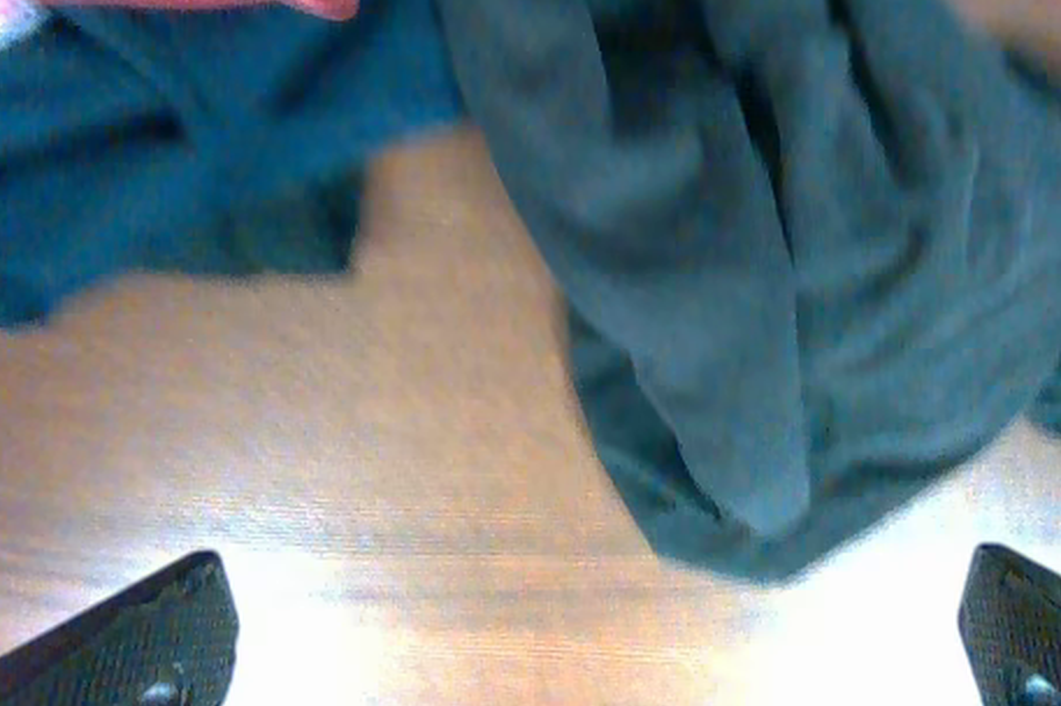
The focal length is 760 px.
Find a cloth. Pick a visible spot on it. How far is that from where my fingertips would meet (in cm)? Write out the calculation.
Where the fingertips would meet: at (596, 589), depth: about 9.5 cm
Cloth: at (103, 156), depth: about 23.3 cm
Ahead = object depth - fingertip depth = 23.3 - 9.5 = 13.8 cm
Right of the fingertips: about -15.5 cm
Down from the fingertips: about -8.5 cm
Distance = sqrt(ahead^2 + right^2 + down^2) = sqrt(13.8^2 + (-15.5)^2 + (-8.5)^2) = 22.4 cm
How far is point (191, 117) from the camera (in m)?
0.224
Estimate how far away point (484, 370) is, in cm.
30.8
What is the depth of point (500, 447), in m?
0.313
